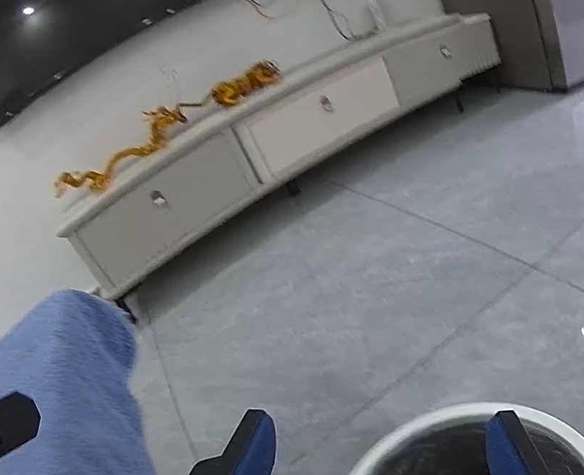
Q1. How far is the low cabinet at (316, 108) beyond point (335, 444) as seen from the camera? Use meters.
A1. 0.8

Q2. Report the depth value at the cloth at (50, 375). Use meters.
A2. 0.4

Q3. Guess how far point (193, 295) is from the lens. Use meters.
A3. 1.4

